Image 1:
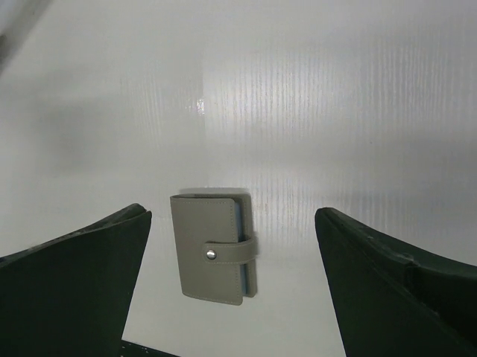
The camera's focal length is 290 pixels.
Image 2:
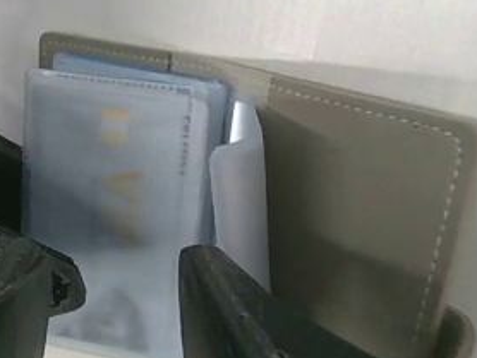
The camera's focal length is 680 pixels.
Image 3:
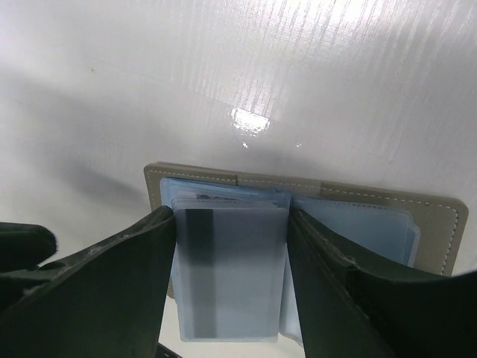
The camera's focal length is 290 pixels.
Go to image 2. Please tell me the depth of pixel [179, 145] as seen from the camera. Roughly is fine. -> 0.19 metres
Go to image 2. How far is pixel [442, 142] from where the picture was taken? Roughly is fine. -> 0.16 metres
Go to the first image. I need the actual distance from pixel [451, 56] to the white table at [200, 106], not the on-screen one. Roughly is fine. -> 0.20 metres
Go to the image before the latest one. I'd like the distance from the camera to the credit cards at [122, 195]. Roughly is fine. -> 0.20 metres
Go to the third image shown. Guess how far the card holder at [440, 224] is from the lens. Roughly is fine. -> 0.12 metres
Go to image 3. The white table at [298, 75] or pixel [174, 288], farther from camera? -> pixel [174, 288]
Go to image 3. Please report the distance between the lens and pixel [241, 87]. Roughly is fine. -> 0.14 metres
